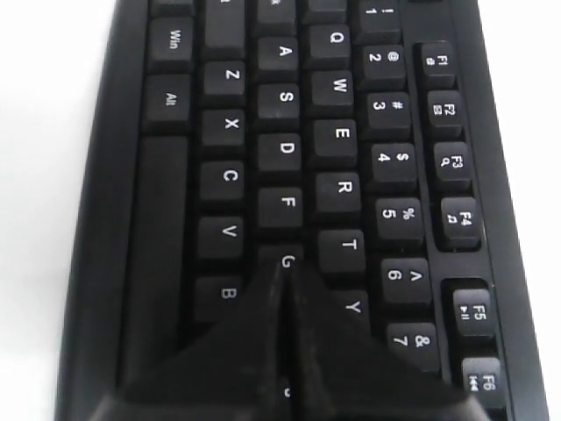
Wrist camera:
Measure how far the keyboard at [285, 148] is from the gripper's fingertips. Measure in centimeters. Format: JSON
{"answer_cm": 5.5}
